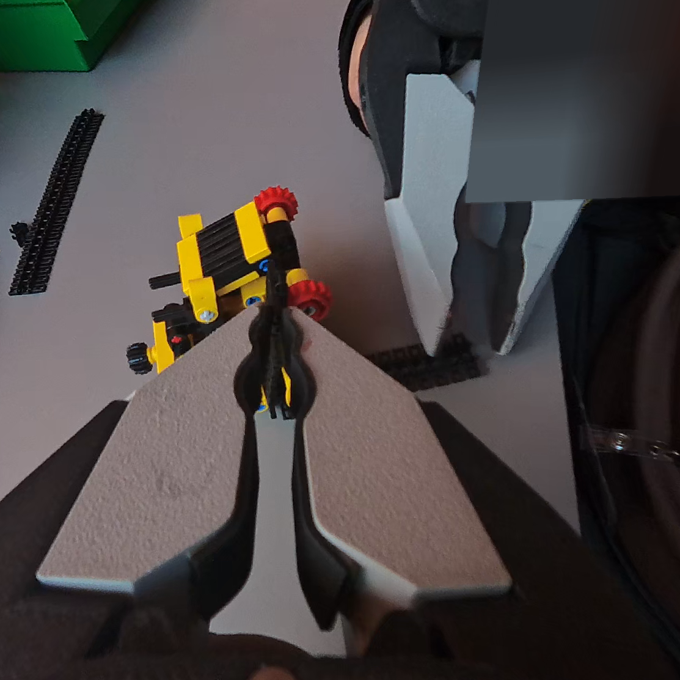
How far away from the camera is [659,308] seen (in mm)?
292

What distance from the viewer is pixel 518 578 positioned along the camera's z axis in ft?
0.222

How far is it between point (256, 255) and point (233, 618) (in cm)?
12.6

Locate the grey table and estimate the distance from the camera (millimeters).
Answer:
(231,99), 325 millimeters

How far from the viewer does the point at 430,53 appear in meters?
0.174

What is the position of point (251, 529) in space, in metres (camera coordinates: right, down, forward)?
(-0.015, 0.030, 0.075)

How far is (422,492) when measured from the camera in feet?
0.258

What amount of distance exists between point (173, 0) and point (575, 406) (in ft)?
1.441

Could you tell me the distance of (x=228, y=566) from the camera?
0.227 ft

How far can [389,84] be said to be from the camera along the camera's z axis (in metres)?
0.173

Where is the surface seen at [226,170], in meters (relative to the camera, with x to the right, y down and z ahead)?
(-0.070, -0.100, 0.289)

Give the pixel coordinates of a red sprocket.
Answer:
[310, 299]

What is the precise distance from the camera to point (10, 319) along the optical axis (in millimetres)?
242

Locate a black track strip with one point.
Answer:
[272, 353]

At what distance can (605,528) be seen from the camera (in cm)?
31.7
